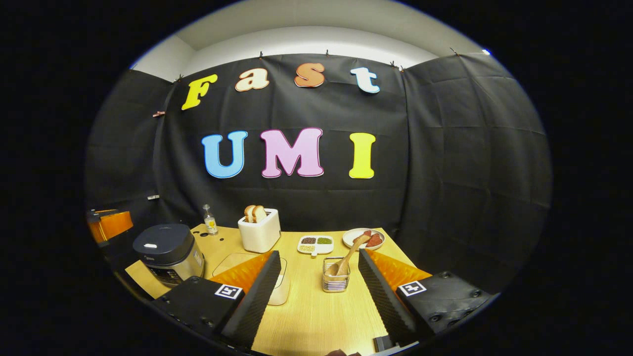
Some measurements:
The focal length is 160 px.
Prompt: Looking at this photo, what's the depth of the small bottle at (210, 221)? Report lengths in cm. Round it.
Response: roughly 70 centimetres

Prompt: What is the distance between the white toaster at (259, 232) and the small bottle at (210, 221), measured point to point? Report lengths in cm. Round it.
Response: roughly 37 centimetres

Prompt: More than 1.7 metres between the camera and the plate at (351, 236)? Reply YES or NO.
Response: NO

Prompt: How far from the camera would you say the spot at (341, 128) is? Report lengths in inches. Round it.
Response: roughly 36 inches

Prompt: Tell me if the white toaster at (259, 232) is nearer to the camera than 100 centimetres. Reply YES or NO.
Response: YES

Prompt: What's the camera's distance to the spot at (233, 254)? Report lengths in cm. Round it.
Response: roughly 56 centimetres

